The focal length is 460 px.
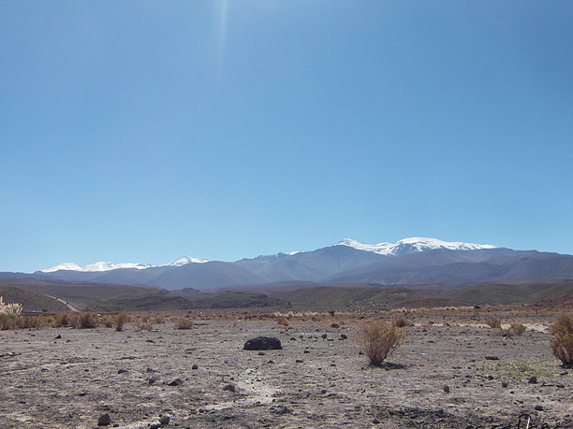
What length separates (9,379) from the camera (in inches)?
391

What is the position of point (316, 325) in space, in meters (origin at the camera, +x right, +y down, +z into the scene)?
(2.23, 8.40, 34.88)

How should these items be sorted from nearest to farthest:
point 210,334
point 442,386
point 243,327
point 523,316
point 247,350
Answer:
point 442,386 < point 247,350 < point 210,334 < point 243,327 < point 523,316

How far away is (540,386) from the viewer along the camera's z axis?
960cm

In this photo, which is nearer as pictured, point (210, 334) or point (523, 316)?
point (210, 334)

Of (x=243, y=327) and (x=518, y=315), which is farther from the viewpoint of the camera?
(x=518, y=315)

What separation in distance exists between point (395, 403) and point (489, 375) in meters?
4.09

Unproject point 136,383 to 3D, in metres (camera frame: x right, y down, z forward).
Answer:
(-3.32, 3.74, 9.99)

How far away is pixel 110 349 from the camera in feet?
55.1

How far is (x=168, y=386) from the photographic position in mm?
9743

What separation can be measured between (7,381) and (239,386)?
5.05 m

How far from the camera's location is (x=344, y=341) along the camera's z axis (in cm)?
2079

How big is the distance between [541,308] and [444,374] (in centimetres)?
6075

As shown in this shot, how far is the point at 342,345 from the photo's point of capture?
18994 mm

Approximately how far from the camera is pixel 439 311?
62676mm

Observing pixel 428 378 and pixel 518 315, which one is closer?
pixel 428 378

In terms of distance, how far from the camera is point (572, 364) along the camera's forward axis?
12.1m

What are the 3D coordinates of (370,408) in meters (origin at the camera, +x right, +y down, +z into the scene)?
(1.39, 3.27, 7.88)

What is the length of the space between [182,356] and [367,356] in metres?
5.97

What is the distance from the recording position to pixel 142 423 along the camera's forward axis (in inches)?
273

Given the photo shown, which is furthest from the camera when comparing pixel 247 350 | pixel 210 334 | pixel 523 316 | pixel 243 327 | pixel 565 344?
pixel 523 316

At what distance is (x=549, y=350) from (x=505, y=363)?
14.7 ft

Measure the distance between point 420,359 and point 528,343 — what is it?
774cm
